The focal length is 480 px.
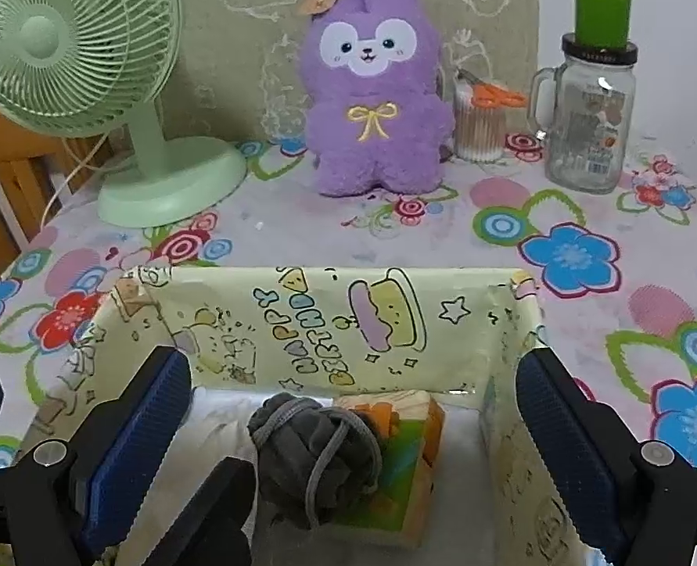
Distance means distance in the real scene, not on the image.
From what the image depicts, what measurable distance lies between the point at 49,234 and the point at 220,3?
321 millimetres

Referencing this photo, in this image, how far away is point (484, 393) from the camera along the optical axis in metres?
0.235

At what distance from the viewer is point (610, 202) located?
39.6 cm

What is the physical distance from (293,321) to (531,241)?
22.9 cm

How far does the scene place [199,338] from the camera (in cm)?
24.4

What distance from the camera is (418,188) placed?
0.430m

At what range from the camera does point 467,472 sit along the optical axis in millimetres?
226

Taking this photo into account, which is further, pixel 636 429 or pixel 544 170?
pixel 544 170

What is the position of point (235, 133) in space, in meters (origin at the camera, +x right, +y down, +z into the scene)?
(-0.141, -0.184, 0.568)

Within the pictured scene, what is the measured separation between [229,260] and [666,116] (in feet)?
1.759

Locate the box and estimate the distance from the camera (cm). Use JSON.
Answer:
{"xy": [501, 339], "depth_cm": 21.2}

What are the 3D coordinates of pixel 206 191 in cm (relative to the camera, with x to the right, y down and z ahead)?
(-14.0, -8.8, 45.5)

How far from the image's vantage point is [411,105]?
402mm

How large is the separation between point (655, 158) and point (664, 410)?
1.121 feet

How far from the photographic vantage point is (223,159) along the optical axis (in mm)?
491

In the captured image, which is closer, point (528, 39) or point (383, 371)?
point (383, 371)

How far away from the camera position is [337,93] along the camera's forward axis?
408mm
